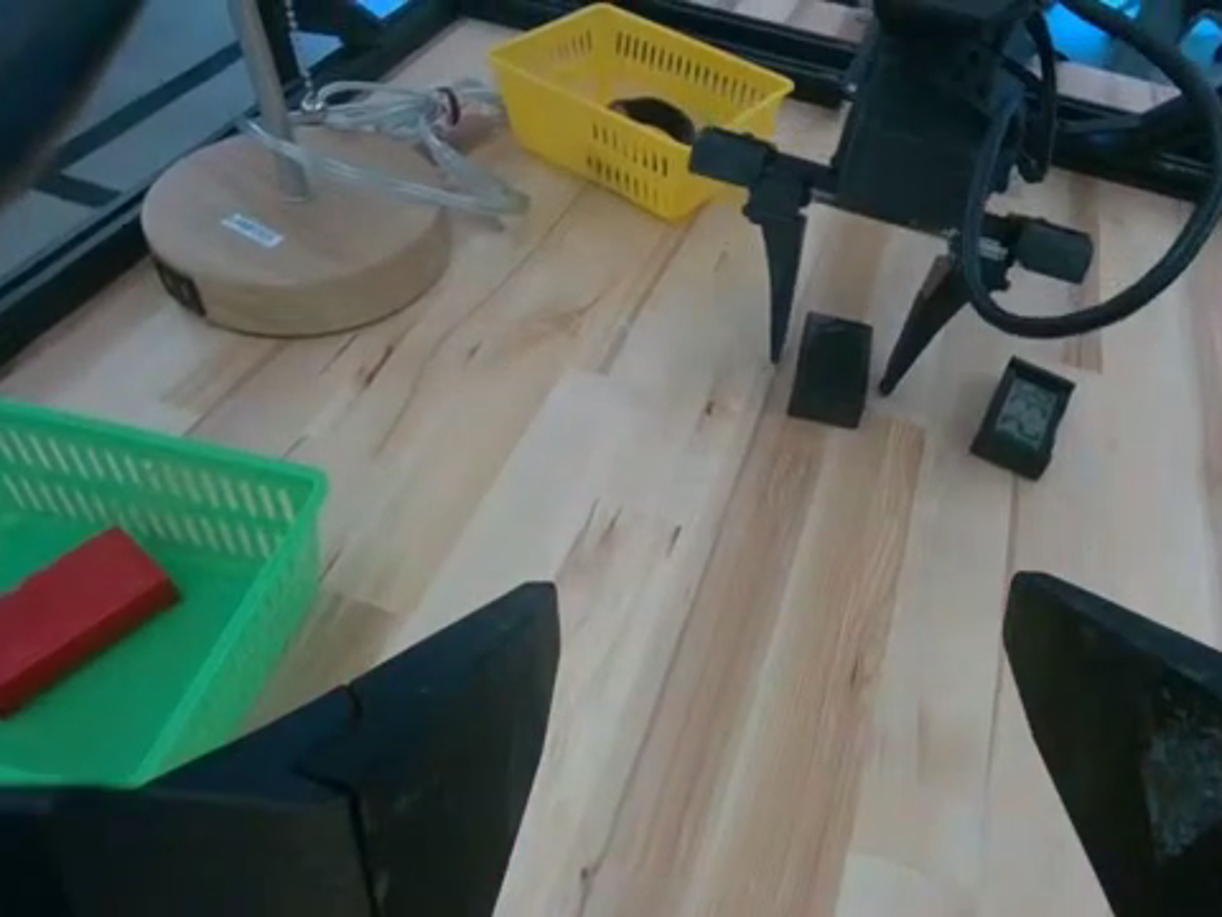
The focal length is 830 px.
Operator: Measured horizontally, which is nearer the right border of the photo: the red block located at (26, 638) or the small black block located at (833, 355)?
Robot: the small black block
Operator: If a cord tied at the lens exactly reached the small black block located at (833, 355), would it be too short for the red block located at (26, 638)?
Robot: no
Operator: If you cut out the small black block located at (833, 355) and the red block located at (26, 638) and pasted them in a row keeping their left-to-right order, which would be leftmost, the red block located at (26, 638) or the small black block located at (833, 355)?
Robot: the red block
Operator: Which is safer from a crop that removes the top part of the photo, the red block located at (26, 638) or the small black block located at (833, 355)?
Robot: the red block
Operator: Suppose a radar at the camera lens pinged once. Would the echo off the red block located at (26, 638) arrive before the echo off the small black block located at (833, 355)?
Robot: yes
